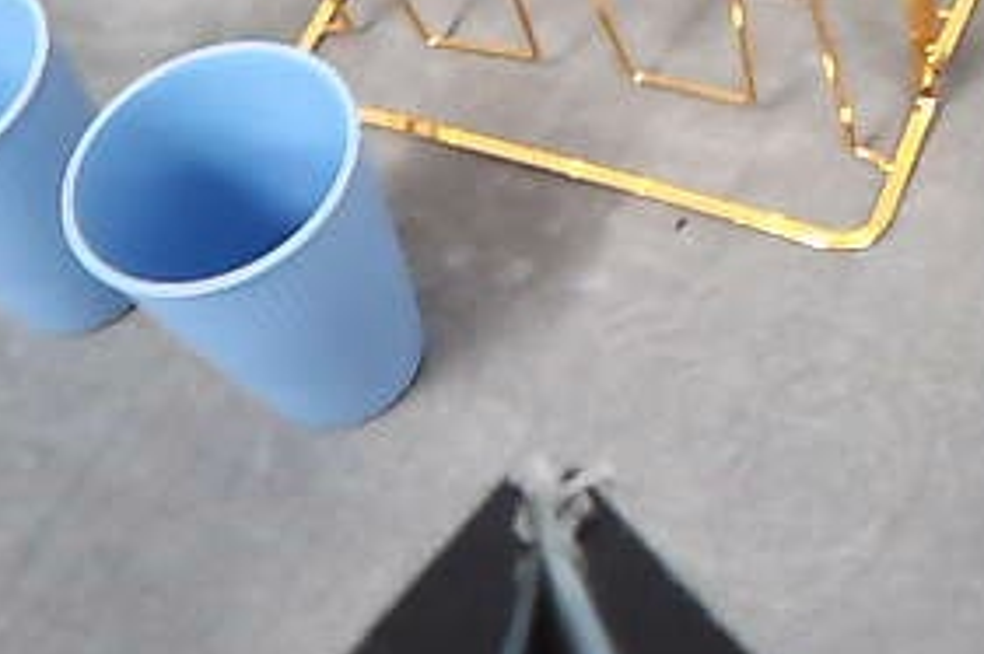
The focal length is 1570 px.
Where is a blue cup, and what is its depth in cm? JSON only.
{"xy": [225, 197], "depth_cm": 47.4}
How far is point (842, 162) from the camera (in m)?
0.503
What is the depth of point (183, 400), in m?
0.508
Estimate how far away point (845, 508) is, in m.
0.441
